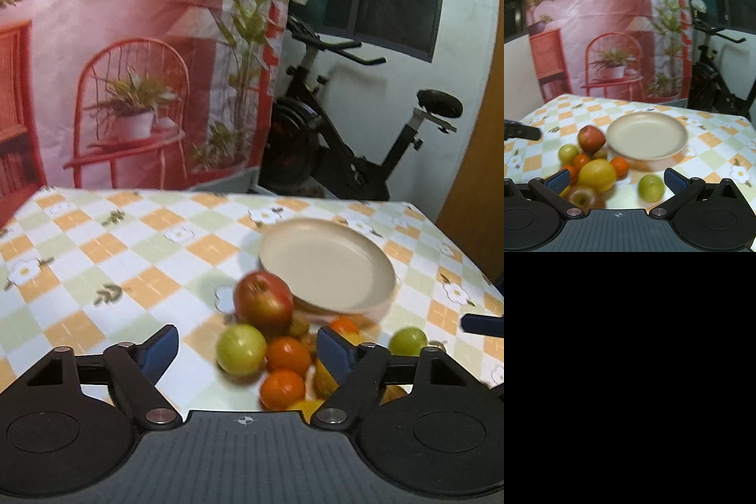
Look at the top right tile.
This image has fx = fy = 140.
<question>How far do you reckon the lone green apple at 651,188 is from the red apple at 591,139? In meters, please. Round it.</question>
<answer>~0.16 m</answer>
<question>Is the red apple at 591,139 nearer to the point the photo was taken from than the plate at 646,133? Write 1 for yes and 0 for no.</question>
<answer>1</answer>
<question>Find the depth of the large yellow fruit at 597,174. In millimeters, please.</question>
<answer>~209 mm</answer>
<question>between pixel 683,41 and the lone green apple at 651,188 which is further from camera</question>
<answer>pixel 683,41</answer>
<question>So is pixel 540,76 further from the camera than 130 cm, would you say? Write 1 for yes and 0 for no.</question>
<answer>0</answer>
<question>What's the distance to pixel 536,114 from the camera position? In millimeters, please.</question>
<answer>~522 mm</answer>
